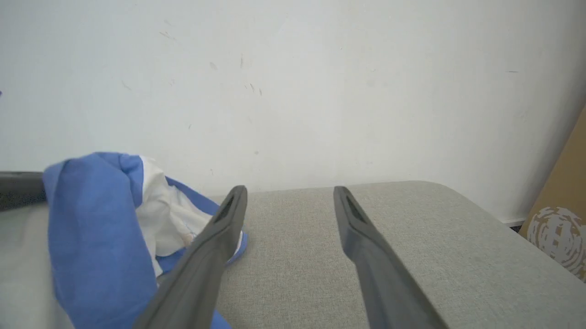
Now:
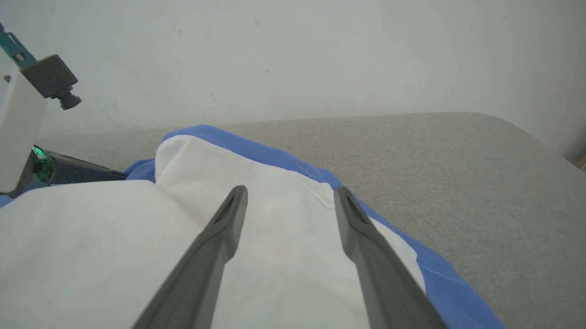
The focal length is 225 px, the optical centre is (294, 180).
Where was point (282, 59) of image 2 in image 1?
[269, 145]
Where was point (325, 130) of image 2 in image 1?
[302, 199]
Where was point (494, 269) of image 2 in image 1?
hidden
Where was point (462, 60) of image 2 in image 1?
[407, 141]
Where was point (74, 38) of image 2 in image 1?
[103, 128]
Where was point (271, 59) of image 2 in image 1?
[260, 145]
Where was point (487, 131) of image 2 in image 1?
[427, 197]
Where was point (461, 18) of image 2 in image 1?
[401, 114]
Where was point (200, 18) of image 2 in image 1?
[207, 117]
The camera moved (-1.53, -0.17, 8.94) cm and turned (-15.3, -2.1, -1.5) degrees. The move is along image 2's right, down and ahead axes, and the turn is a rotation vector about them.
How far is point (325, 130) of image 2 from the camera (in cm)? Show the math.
Same point in image 1: (302, 199)
Lens distortion: small
Corrected for the turn = (302, 199) rotated by (15.3, 2.1, 1.5) degrees = (311, 139)
Disparity in x = 311 − 325 = -14 px
Pixels from centre = 311 − 294 = 17 px
Depth = (focal length × move right − pixels from centre × move ahead) / disparity = (225 × (-1.53) − 17 × 8.94) / (-14) = (-344.25 − 151.98) / (-14) = -496.23 / (-14) = 35.4 cm
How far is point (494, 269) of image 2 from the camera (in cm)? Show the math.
Same point in image 1: hidden, so can't triangulate
Depth by eye ≈ 16.9 cm
